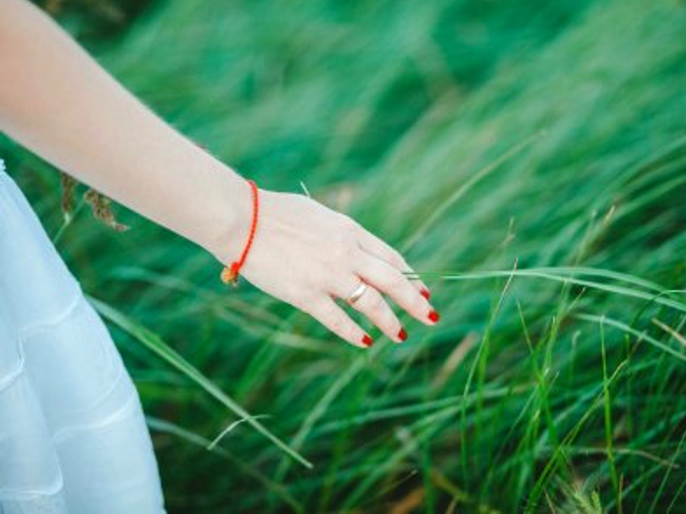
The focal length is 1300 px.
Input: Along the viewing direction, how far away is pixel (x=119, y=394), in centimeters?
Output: 89.4 cm
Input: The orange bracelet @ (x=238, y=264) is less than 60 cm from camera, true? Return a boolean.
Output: False
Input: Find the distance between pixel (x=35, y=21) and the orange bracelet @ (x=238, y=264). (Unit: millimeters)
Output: 196 mm
